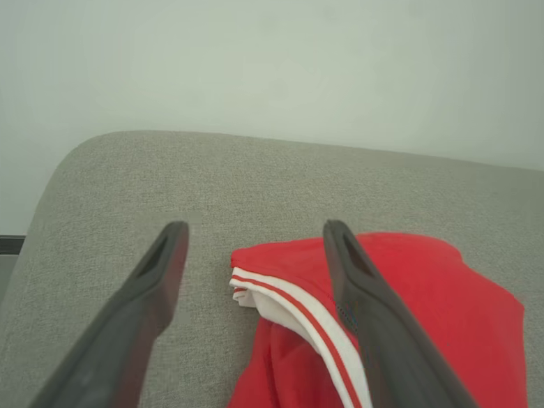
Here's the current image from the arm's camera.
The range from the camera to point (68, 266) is 25.2 cm.
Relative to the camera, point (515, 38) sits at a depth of 45.9 cm.
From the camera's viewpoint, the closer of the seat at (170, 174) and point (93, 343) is point (93, 343).
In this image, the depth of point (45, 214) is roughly 29.7 cm.
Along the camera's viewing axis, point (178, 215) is 29.1 cm out.
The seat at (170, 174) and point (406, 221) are 24.5 cm apart.
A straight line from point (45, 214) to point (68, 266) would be 7.4 cm long.
